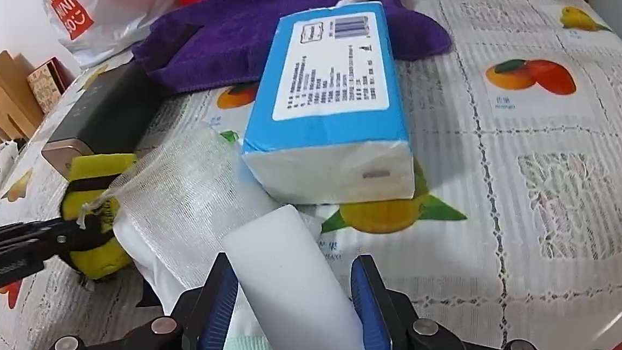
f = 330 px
Question: Looking at the picture, what's the actual width of the blue tissue pack near (325, 135)?
Answer: 8.5 cm

Question: Which has the larger depth value, the blue tissue pack near (325, 135) or the white foam block near (310, 324)?
Answer: The blue tissue pack

Question: What distance separates the purple towel near (226, 52) from the camera?
Answer: 30.0 cm

